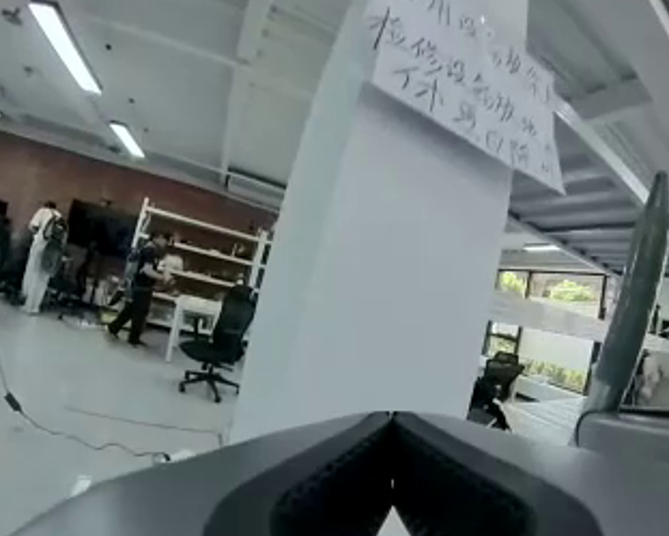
Say which is more distant from the camera: the point at <356, 289> or the point at <106, 259>.
1. the point at <356, 289> 2. the point at <106, 259>
-> 2. the point at <106, 259>
Between the point at <356, 289> and the point at <106, 259>, what's the distance?
1. 2.68 m 2. 5.41 m
-> 2. 5.41 m
I'd like the distance from the camera to the point at <261, 18>.
1. 0.68 m 2. 0.45 m 3. 1.50 m 4. 1.01 m
-> 3. 1.50 m
From the viewpoint of this shot, is the point at <414, 1> under 0.6 m away?
1. No 2. Yes
-> 2. Yes
So is the point at <616, 259> further from the camera than 0.9 m, would you say?
1. Yes 2. No
-> 1. Yes
How far back from the lens is the point at <140, 431>?
1. 1.19 m 2. 2.15 m 3. 0.66 m
-> 2. 2.15 m
Tell me the distance between the point at <584, 218> and the point at <616, 259>.
1. 0.68 m 2. 1.07 m
-> 1. 0.68 m
How far off is the point at <584, 218> from whoever took this picture?
1. 1.02 m 2. 1.62 m 3. 2.56 m
-> 1. 1.02 m
